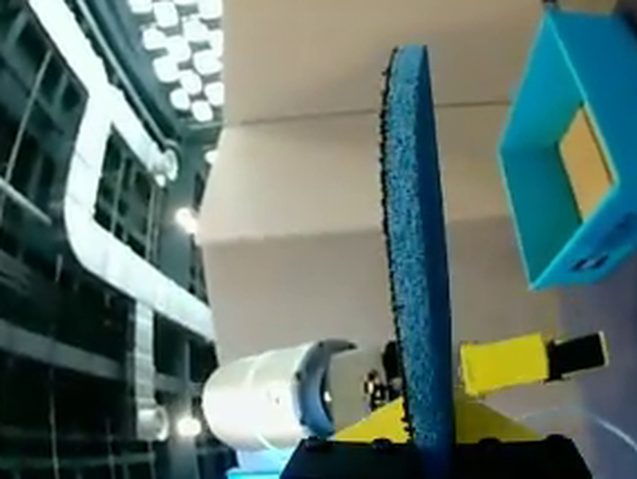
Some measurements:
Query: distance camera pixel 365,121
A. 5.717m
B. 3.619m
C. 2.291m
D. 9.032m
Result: C
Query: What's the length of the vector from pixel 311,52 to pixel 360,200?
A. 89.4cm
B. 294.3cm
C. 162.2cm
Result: A
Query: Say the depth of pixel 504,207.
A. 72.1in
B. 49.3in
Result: A
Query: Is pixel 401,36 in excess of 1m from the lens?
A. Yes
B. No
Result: A
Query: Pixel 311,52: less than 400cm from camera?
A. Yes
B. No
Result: A
